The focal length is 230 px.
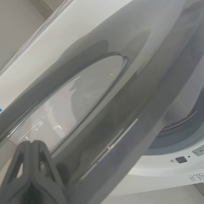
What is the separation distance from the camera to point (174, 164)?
2.313ft

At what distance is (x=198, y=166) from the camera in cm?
67.5

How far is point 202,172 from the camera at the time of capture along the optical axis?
681mm

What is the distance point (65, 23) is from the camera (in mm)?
459

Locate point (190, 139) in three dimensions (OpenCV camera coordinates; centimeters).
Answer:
(21.9, 9.6, 63.2)

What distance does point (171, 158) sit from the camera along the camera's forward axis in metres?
0.69

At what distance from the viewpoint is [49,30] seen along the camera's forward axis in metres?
0.48

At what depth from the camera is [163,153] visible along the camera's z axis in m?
0.69

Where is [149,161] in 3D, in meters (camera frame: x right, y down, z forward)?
(0.140, 0.179, 0.719)

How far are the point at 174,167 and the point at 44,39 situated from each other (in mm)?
514

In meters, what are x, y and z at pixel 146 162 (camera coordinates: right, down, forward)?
(0.134, 0.184, 0.721)

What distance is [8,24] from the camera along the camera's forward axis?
105.0 cm

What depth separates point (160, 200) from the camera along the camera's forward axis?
1457mm
